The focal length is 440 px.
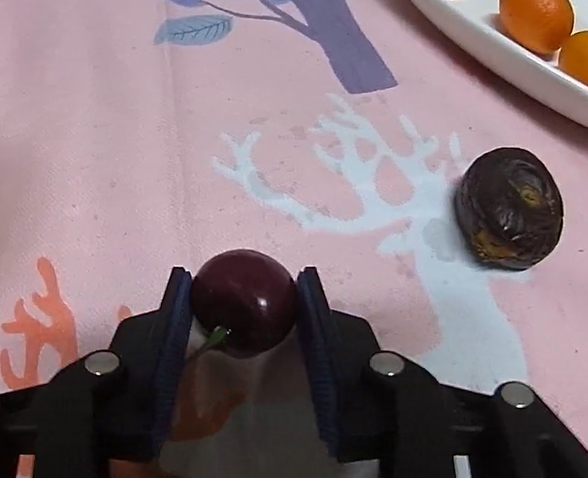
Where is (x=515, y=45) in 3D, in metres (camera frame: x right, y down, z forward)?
(0.094, -0.075, 0.151)

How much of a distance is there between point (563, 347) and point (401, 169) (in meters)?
0.091

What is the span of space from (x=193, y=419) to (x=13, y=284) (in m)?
0.072

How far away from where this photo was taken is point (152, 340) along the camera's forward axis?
0.090 m

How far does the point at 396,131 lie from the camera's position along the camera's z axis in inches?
6.71

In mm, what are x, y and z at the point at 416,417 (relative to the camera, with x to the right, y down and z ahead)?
(22, 32, 70)

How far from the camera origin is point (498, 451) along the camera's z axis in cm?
6.6

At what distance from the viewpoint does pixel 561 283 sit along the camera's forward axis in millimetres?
143

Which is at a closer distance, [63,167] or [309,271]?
[309,271]

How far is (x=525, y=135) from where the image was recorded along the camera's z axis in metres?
0.173

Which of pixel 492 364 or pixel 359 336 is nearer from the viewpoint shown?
pixel 359 336

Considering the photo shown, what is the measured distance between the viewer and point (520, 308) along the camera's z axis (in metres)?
0.138

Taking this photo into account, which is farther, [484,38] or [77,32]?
[77,32]

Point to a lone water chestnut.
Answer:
(510, 217)

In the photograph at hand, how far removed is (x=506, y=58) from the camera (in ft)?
0.526

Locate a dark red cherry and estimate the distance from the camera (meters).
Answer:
(245,302), 0.108 meters

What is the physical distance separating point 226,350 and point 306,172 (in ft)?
0.236

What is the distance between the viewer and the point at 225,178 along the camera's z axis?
5.91 inches

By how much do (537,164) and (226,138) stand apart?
0.119 meters
